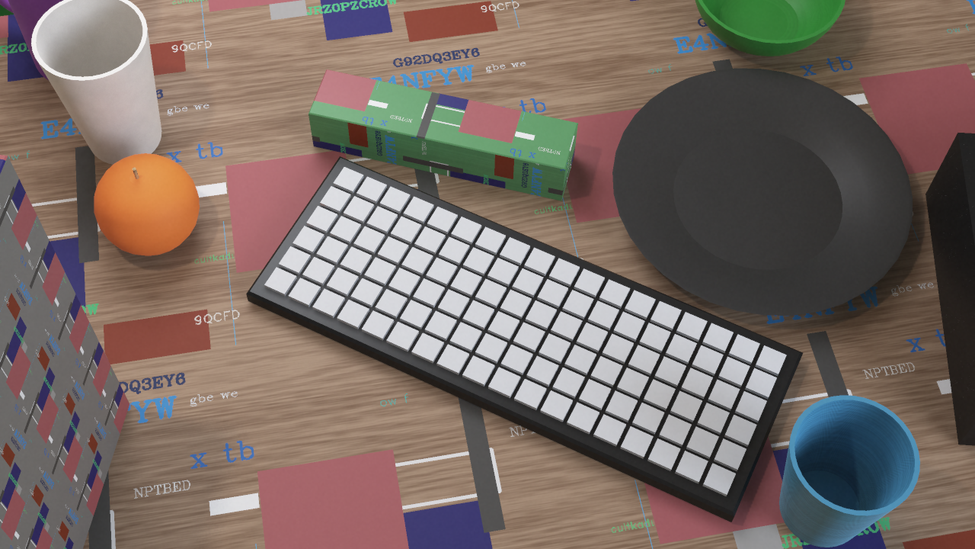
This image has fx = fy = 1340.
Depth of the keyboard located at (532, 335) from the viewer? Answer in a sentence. The keyboard located at (532, 335) lies at roughly 904 millimeters from the camera.
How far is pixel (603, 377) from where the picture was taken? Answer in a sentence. The estimated depth of pixel (603, 377) from the camera is 889 millimeters.
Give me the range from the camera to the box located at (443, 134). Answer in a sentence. Seen from the camera, the box located at (443, 134) lies at a depth of 959 millimeters.
